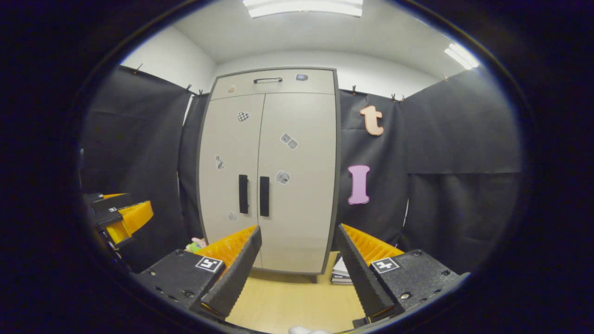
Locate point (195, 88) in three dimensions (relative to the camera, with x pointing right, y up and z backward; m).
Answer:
(-0.997, 0.905, -0.957)

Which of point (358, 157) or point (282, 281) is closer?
point (282, 281)

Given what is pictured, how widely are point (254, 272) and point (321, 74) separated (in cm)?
107.7

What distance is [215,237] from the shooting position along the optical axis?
0.480 m

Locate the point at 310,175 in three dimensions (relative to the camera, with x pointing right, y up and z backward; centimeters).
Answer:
(3.9, -1.6, -46.0)

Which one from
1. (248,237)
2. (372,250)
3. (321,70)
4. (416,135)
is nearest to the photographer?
(372,250)

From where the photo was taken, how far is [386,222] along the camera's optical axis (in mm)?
893

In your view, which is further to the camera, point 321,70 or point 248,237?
point 321,70

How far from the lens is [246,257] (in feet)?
0.313

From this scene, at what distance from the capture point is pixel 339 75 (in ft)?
3.349

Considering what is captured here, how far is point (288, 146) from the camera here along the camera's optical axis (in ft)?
1.522

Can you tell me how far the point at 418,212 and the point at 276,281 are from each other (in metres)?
1.009

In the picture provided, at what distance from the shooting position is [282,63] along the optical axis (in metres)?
1.139

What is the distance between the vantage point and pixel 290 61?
3.722 feet

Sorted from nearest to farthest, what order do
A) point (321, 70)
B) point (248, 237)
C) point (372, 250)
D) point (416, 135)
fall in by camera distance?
point (372, 250)
point (248, 237)
point (321, 70)
point (416, 135)

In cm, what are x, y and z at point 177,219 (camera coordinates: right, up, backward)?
(-98.2, -44.7, -84.1)

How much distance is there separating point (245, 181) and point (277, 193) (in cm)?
11.4

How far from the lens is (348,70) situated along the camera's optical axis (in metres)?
1.022

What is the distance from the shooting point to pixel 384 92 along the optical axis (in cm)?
97.6

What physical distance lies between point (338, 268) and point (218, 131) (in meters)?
0.837

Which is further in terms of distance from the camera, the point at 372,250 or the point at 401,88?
the point at 401,88

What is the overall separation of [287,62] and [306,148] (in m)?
1.358

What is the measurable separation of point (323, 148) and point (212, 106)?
18.77 inches
